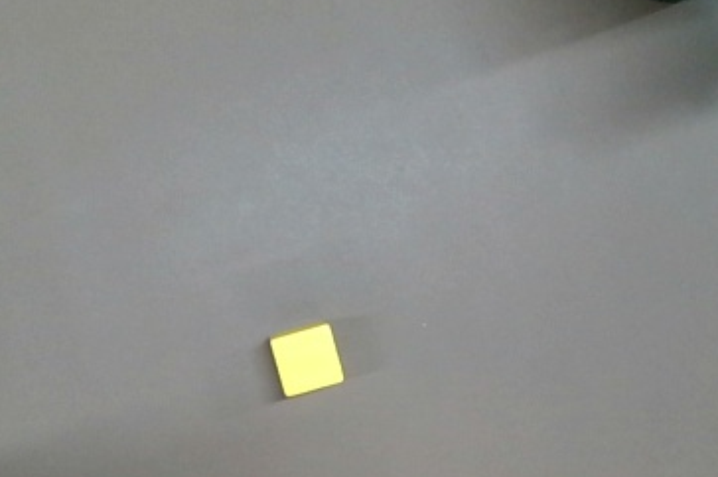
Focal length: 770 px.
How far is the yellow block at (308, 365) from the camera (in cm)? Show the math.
Physical size: about 5.0 cm
Endpoints: (298, 329), (315, 388)
Size in pixels = sqrt((315 - 298)^2 + (388 - 329)^2) = 61 px
Depth = focal length * physical size / size in pixels = 770 * 5.0 / 61 = 63.1 cm
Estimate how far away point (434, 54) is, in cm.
65.5
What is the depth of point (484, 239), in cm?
67.4
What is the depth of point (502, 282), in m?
0.679
